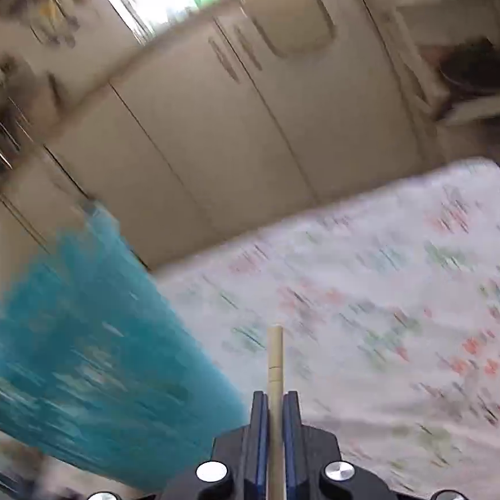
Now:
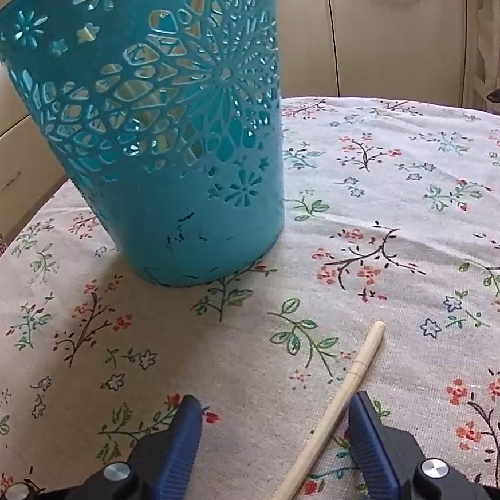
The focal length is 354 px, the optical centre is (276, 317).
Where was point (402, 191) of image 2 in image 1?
[342, 353]
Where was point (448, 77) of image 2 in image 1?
[389, 105]
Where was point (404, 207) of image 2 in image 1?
[344, 374]
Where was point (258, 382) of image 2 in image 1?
out of view
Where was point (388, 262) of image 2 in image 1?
hidden
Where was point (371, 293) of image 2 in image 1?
hidden
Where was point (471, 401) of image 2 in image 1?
out of view
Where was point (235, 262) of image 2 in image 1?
hidden
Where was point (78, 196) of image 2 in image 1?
hidden
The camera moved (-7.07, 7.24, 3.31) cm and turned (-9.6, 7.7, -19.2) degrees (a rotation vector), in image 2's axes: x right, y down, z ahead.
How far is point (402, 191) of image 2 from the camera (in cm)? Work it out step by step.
Same point in image 1: (342, 353)
Lens distortion: too large to triangulate
Depth by eye ≈ 20.3 cm
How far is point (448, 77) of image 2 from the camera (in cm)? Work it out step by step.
Same point in image 1: (389, 105)
Lens distortion: too large to triangulate
Depth by eye ≈ 71.4 cm
